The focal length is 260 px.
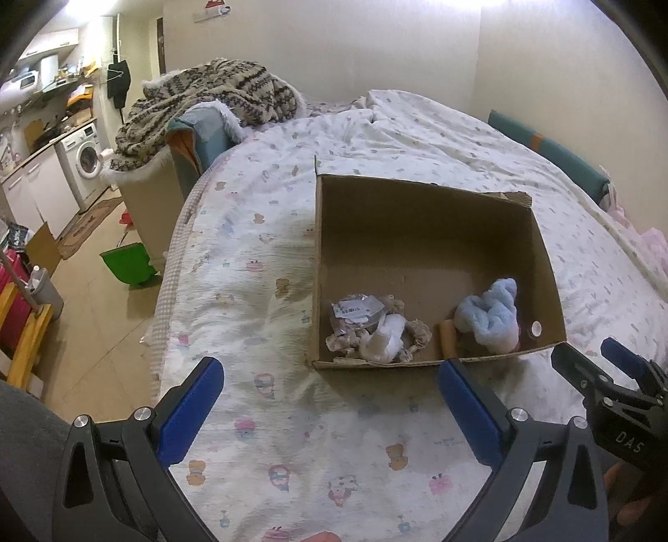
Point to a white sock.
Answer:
(392, 332)

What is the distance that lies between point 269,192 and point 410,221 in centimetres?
29.9

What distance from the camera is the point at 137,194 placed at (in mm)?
619

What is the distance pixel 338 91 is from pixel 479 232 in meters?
1.487

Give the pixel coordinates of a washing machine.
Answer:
(86, 161)

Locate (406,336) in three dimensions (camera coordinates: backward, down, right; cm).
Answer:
(-28.7, 6.2, 8.9)

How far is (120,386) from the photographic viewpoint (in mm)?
661

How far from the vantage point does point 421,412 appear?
0.758 ft

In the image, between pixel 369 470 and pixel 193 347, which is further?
pixel 193 347

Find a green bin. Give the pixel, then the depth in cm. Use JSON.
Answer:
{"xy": [125, 263], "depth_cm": 83.1}

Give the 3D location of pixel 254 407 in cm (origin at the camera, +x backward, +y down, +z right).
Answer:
(-22.6, 12.3, -7.5)

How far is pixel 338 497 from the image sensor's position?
0.170 m

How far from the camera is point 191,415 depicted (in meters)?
0.074

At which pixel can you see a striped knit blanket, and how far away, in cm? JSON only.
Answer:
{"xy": [209, 96], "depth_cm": 47.2}

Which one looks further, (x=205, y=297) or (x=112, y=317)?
(x=112, y=317)

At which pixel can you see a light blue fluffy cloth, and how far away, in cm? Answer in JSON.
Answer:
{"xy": [493, 319], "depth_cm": 23.6}

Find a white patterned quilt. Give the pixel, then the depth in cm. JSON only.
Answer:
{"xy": [259, 417], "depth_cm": 22.1}

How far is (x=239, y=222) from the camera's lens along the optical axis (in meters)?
0.396

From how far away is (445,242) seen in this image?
34.4cm

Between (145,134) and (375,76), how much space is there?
4.524 ft

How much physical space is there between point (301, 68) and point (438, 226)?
4.960 ft

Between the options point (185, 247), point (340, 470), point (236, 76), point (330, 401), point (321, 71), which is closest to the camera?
point (340, 470)

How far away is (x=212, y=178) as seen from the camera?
43.5 centimetres
